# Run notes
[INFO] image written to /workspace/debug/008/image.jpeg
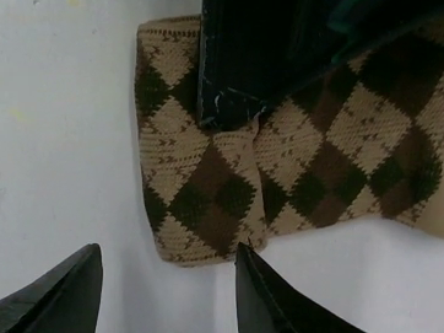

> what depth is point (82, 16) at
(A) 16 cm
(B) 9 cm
A
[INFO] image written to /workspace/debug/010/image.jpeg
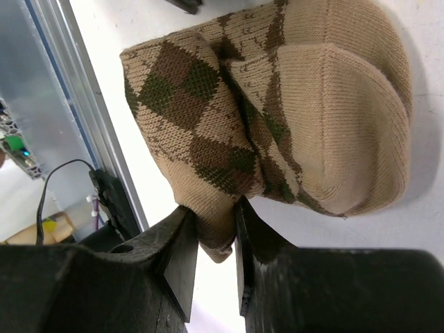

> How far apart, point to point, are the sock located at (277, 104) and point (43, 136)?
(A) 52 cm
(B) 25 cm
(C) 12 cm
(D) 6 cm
A
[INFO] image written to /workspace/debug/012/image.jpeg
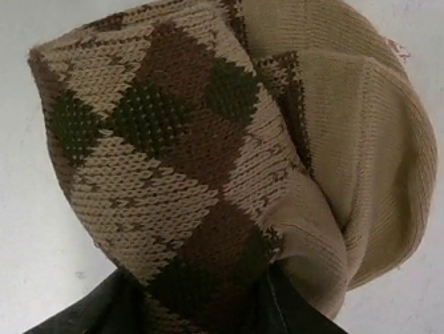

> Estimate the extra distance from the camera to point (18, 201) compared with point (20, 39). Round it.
2 cm.
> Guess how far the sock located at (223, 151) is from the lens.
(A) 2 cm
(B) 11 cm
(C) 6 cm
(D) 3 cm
B
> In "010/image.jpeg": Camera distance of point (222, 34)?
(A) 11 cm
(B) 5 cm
A
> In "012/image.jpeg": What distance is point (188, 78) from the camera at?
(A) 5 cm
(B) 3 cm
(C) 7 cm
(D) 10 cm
D
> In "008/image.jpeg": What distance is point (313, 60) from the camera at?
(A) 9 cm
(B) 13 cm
B
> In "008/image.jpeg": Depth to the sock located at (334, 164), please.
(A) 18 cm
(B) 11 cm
A
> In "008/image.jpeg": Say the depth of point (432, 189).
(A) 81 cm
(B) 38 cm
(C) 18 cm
C
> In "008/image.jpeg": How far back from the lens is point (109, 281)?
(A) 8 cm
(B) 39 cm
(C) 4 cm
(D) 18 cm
D
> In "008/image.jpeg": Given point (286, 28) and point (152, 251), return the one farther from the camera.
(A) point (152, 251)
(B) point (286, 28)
A
